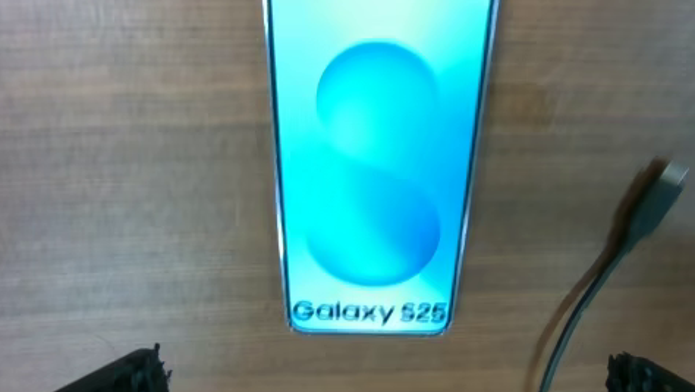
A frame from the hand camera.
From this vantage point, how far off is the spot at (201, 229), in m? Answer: It's 0.190 metres away.
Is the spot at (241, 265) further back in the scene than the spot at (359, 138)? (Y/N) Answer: Y
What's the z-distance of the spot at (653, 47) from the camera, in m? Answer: I'd say 0.154 metres.
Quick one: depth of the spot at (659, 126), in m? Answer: It's about 0.166 metres away.
